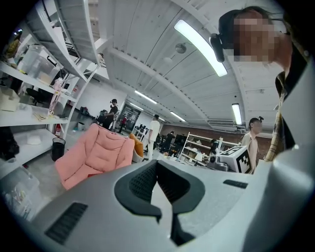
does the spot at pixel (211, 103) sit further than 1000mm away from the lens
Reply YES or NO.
YES
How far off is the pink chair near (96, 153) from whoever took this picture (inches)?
about 27.6in
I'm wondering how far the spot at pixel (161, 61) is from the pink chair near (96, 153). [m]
about 2.442m
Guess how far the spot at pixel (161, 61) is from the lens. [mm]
about 1663mm
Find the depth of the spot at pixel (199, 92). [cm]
about 221.3cm
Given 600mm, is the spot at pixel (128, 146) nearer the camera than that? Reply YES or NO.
NO
